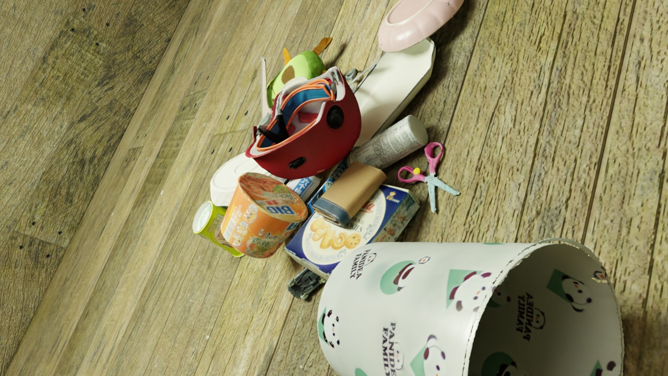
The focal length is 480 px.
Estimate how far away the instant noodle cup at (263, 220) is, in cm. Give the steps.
Opposite edges: (281, 182), (241, 252)
Actual span across the view ≈ 15.6 cm
Span in the image = sqrt((281 - 241)^2 + (252 - 182)^2) = 81 px
Distance from the camera = focal length * actual span / span in the image = 480 * 15.6 / 81 = 92.4 cm
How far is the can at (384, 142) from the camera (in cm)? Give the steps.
Opposite edges: (349, 163), (419, 119)
Actual span across the view ≈ 14.6 cm
Span in the image = sqrt((419 - 349)^2 + (163 - 119)^2) = 83 px
Distance from the camera = focal length * actual span / span in the image = 480 * 14.6 / 83 = 84.4 cm
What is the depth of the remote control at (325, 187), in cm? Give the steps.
Opposite edges: (348, 156), (308, 208)
Actual span across the view ≈ 13.0 cm
Span in the image = sqrt((348 - 308)^2 + (208 - 156)^2) = 66 px
Distance from the camera = focal length * actual span / span in the image = 480 * 13.0 / 66 = 94.5 cm
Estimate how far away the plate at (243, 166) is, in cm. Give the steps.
Opposite edges: (216, 205), (283, 178)
Actual span across the view ≈ 16.2 cm
Span in the image = sqrt((283 - 216)^2 + (205 - 178)^2) = 72 px
Distance from the camera = focal length * actual span / span in the image = 480 * 16.2 / 72 = 108.0 cm
